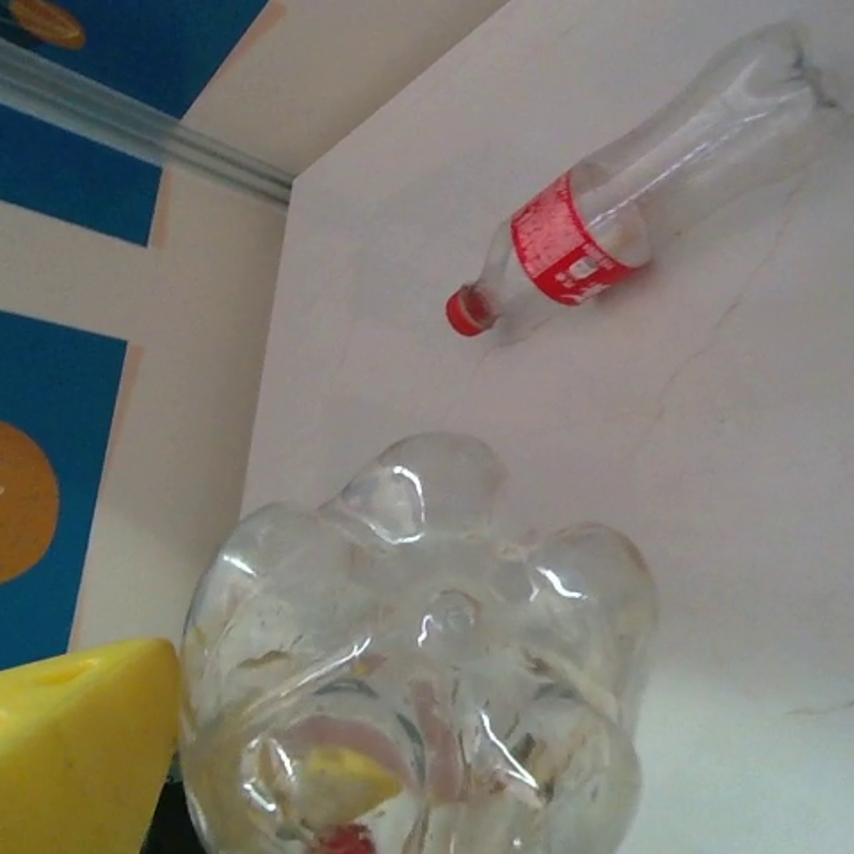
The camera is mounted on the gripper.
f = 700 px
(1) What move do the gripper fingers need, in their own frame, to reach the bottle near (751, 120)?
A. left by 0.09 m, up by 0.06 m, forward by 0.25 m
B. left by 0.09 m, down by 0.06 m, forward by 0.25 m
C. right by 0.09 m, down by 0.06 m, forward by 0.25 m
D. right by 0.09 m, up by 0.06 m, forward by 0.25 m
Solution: D
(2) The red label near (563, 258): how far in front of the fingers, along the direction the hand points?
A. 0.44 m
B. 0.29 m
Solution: B
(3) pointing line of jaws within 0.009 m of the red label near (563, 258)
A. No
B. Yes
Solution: A
